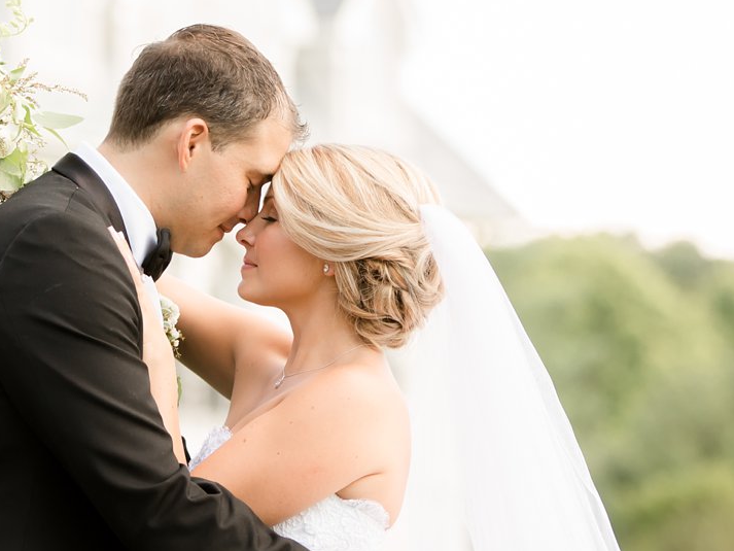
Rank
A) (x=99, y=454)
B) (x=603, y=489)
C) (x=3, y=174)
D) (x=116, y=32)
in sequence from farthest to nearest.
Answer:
(x=603, y=489), (x=116, y=32), (x=3, y=174), (x=99, y=454)

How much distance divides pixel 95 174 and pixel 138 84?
0.23 meters

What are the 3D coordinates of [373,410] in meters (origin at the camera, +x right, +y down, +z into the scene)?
(0.01, 0.27, 3.60)

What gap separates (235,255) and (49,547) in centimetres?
1657

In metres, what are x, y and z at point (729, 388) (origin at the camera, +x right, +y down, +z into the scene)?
(7.92, 2.48, 40.39)

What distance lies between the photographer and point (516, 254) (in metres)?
45.1

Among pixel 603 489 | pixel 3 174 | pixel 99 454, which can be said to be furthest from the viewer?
pixel 603 489

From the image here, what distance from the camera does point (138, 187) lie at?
345 centimetres

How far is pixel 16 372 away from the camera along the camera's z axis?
3080 mm

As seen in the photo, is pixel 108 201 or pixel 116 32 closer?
pixel 108 201

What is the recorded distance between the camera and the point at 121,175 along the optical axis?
136 inches

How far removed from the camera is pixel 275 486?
3.52m

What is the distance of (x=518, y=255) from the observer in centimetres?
4508

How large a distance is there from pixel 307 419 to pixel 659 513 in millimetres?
35192

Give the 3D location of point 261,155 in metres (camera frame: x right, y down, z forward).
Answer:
(-0.21, -0.24, 3.60)

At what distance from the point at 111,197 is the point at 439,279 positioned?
0.83 metres

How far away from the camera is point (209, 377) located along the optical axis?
425 centimetres

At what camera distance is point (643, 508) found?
38159 mm

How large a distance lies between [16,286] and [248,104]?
66cm

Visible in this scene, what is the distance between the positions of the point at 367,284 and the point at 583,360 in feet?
132

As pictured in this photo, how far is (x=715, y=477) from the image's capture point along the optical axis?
37.0 meters

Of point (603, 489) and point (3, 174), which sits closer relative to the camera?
point (3, 174)
